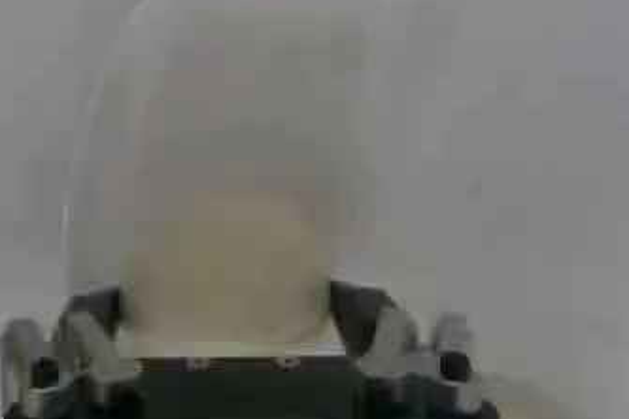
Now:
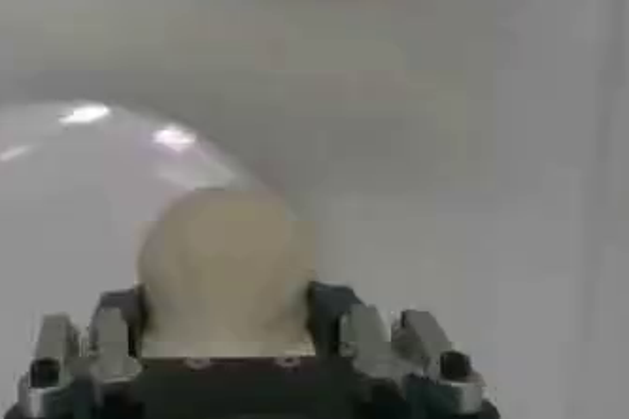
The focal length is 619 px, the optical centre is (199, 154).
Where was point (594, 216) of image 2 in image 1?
out of view
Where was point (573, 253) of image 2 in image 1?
out of view
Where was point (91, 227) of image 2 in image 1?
[529, 34]
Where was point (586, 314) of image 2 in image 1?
out of view
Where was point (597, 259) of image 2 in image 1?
out of view
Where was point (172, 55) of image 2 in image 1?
out of view
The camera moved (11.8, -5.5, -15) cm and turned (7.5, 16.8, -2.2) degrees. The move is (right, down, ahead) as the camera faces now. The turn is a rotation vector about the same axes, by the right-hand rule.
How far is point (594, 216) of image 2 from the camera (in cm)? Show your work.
Match in image 1: out of view, so can't triangulate
Depth ≈ 46.2 cm
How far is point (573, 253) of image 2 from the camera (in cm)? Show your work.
Match in image 1: out of view, so can't triangulate
Depth ≈ 45.8 cm
